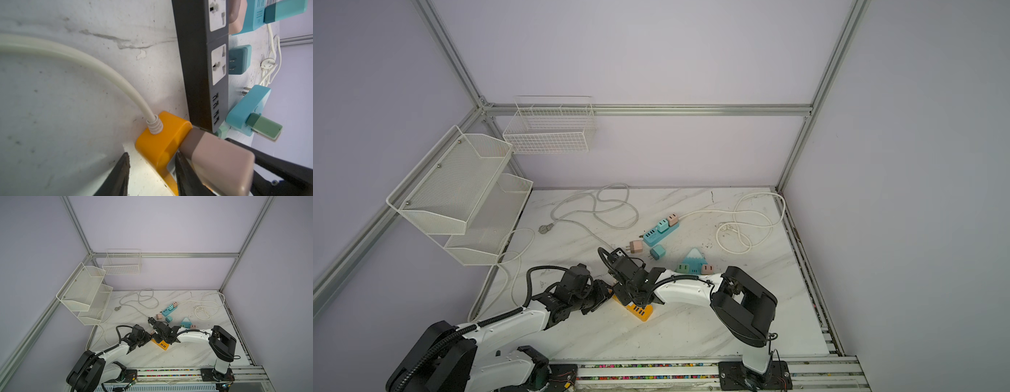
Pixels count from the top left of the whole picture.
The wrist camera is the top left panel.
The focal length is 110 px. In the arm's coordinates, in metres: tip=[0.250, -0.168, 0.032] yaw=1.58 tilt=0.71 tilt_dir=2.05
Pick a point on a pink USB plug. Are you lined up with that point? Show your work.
Pink USB plug: at (218, 161)
Where the gripper would land if lowered vertically: (152, 160)
Offset right in the picture: about 0.025 m
Offset up in the picture: about 0.013 m
Picture right, in the arm's axes = (cos(yaw), sin(yaw)) = (cos(1.58), sin(1.58)) = (-0.009, 1.000)
Picture up, in the arm's axes = (-sin(yaw), cos(yaw)) = (-1.000, -0.009)
Move = offset right * picture right + offset up * picture up = 0.025 * (-0.009, 1.000) + 0.013 * (-1.000, -0.009) = (-0.013, 0.025) m
Target = tip + move = (0.250, -0.168) + (-0.013, 0.025) = (0.237, -0.143) m
Distance to move = sqrt((-0.013)^2 + 0.025^2) = 0.028 m
Lined up (within 0.02 m)? 0.028 >= 0.02, so no
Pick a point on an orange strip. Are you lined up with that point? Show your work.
Orange strip: at (157, 141)
Where the gripper would land if lowered vertically: (152, 160)
Offset right in the picture: about 0.004 m
Offset up in the picture: about 0.016 m
Picture right, in the arm's axes = (cos(yaw), sin(yaw)) = (cos(1.58), sin(1.58)) = (-0.009, 1.000)
Picture up, in the arm's axes = (-sin(yaw), cos(yaw)) = (-1.000, -0.009)
Move = offset right * picture right + offset up * picture up = 0.004 * (-0.009, 1.000) + 0.016 * (-1.000, -0.009) = (-0.016, 0.004) m
Target = tip + move = (0.250, -0.168) + (-0.016, 0.004) = (0.234, -0.164) m
Distance to move = sqrt((-0.016)^2 + 0.004^2) = 0.016 m
Lined up (within 0.02 m)? 0.016 < 0.02, so yes
